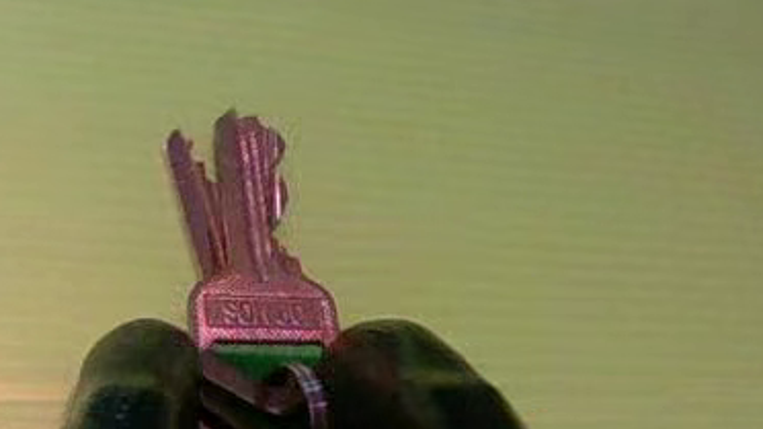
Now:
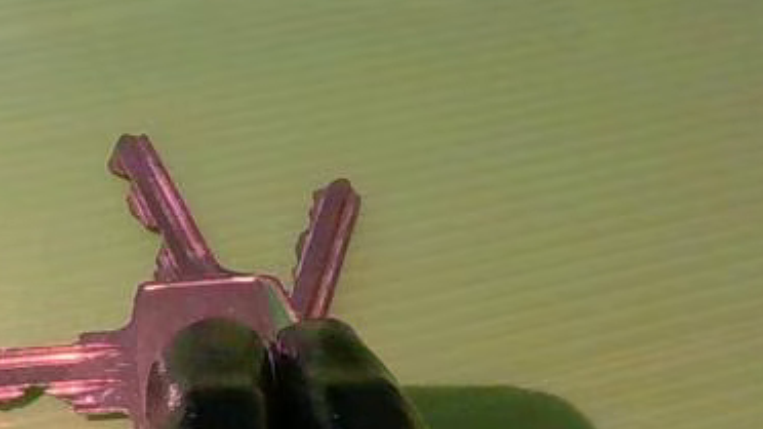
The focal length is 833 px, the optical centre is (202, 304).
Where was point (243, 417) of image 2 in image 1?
on the gripper
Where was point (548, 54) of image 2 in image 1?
out of view
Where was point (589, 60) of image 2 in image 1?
out of view
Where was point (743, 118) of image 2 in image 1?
out of view
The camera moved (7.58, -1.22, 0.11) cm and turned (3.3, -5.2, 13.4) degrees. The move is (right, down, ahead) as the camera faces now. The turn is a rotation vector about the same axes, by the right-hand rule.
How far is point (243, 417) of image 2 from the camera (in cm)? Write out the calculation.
Match in image 1: it moves with the camera, so can't triangulate
Estimated depth ≈ 7.5 cm
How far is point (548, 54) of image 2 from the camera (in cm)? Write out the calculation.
Match in image 1: out of view, so can't triangulate
Estimated depth ≈ 14.9 cm
